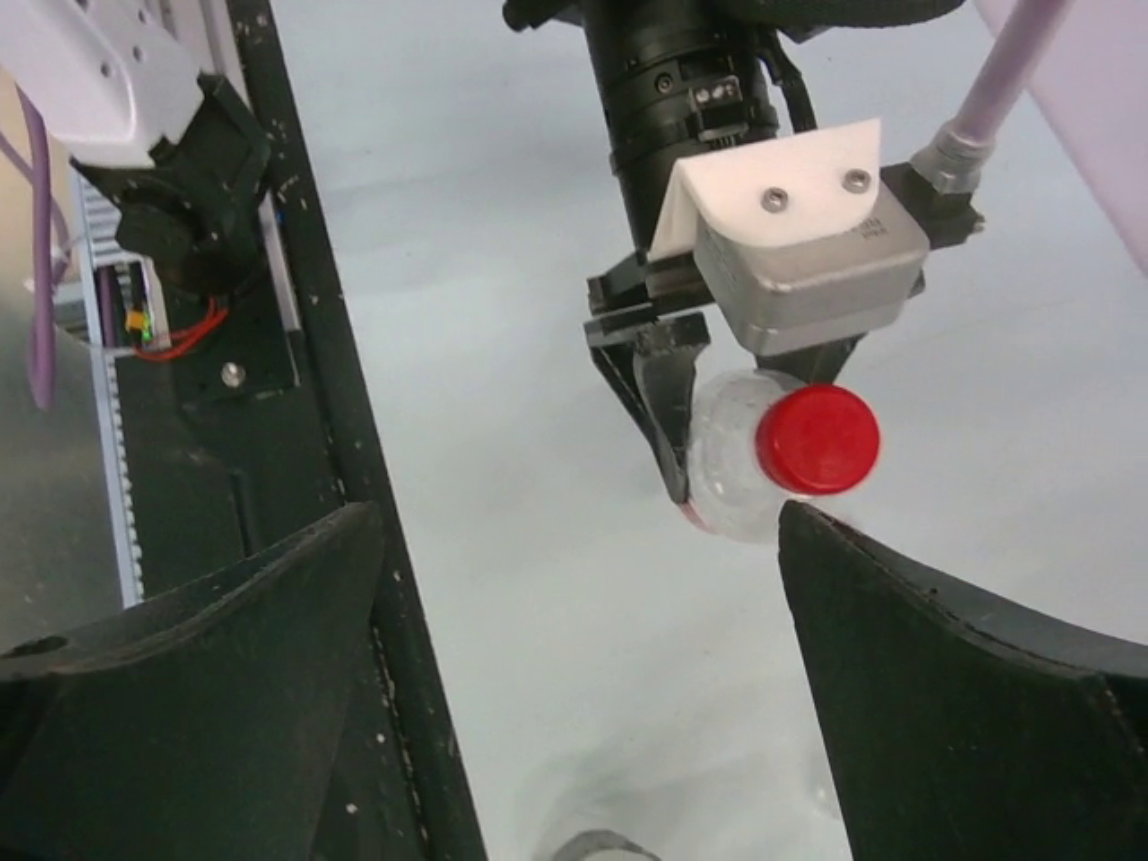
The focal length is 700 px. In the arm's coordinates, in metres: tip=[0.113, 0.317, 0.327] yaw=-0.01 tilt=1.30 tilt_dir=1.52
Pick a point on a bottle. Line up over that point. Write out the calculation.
Bottle: at (775, 438)
Going straight down, the gripper lands at: (501, 661)
Gap right in the image ≈ 0.057 m
Gap up in the image ≈ 0.030 m
Image right, in the arm's axes = (cos(yaw), sin(yaw)) = (cos(-0.01), sin(-0.01)) = (1.000, -0.010)
Image up, in the arm's axes = (-sin(yaw), cos(yaw)) = (0.010, 1.000)
Move = gap right × image right + gap up × image up = 0.057 × (1.000, -0.010) + 0.030 × (0.010, 1.000) = (0.057, 0.029) m
Target = tip + move = (0.113, 0.317) + (0.057, 0.029) = (0.170, 0.346) m
Distance to move = √(0.057² + 0.029²) = 0.064 m
Lined up before moving (within 0.02 m)? 0.064 ≥ 0.02, so no
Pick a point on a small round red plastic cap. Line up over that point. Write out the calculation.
Small round red plastic cap: at (818, 438)
Going straight down, the gripper lands at: (501, 661)
Gap right in the image ≈ 0.068 m
Gap up in the image ≈ 0.029 m
Image right, in the arm's axes = (cos(yaw), sin(yaw)) = (cos(-0.01), sin(-0.01)) = (1.000, -0.010)
Image up, in the arm's axes = (-sin(yaw), cos(yaw)) = (0.010, 1.000)
Move = gap right × image right + gap up × image up = 0.068 × (1.000, -0.010) + 0.029 × (0.010, 1.000) = (0.068, 0.028) m
Target = tip + move = (0.113, 0.317) + (0.068, 0.028) = (0.181, 0.345) m
Distance to move = √(0.068² + 0.028²) = 0.074 m
Lined up before moving (within 0.02 m)? 0.074 ≥ 0.02, so no
